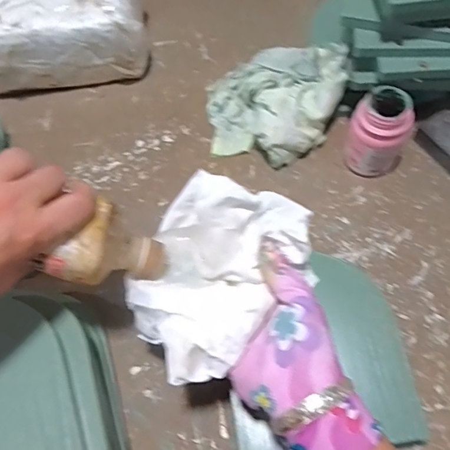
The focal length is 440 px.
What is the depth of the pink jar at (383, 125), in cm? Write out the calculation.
Edge pixels: (400, 89), (355, 173)
Real size ≈ 9.9 cm
Size in the image = √((400 - 355)² + (173 - 89)²) = 95 px
Distance from the camera = focal length × real size / size in the image = 440 × 9.9 / 95 = 45.9 cm
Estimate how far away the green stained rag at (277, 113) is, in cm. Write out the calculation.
Edge pixels: (206, 90), (345, 90)
Real size ≈ 15.7 cm
Size in the image = 345 - 206 = 139 px
Distance from the camera = focal length × real size / size in the image = 440 × 15.7 / 139 = 49.7 cm
